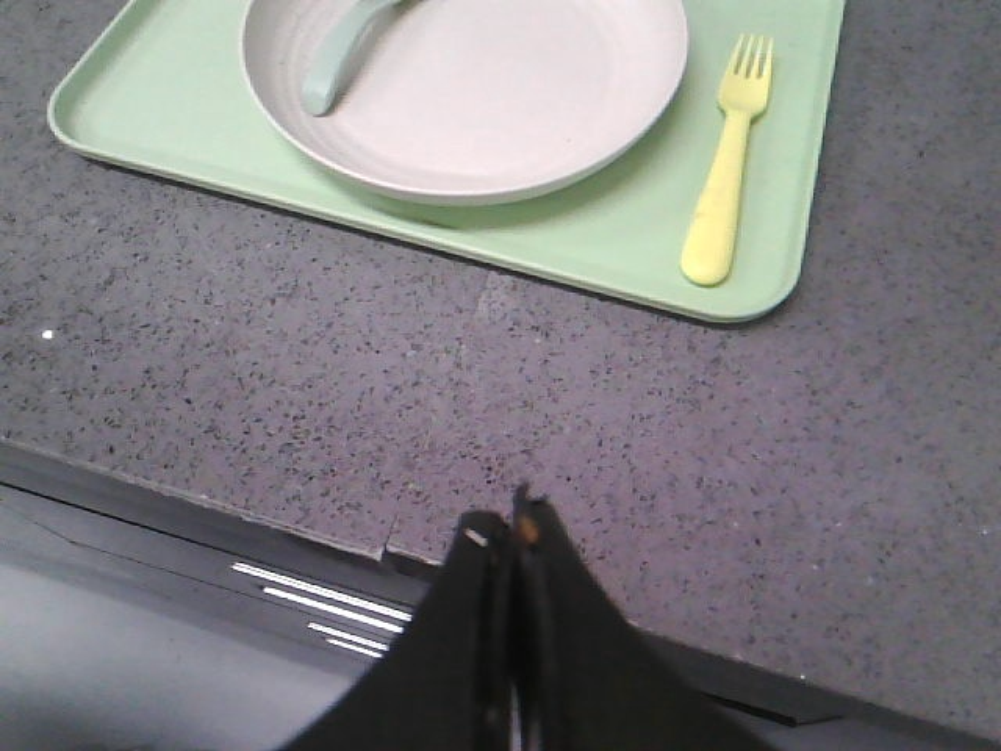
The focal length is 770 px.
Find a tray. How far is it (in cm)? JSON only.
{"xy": [158, 100], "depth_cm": 40.4}
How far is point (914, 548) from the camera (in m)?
0.29
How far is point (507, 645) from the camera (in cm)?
9.0
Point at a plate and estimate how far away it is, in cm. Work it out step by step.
Location: (474, 102)
Opposite edges: (258, 102), (668, 102)
Size in pixels = 668 - 258 = 410 px
Real size: about 19.4 cm
Distance = focal length * real size / size in pixels = 770 * 19.4 / 410 = 36.4 cm
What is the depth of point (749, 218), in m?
0.36
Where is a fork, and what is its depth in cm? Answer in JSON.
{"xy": [707, 254], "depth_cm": 34.5}
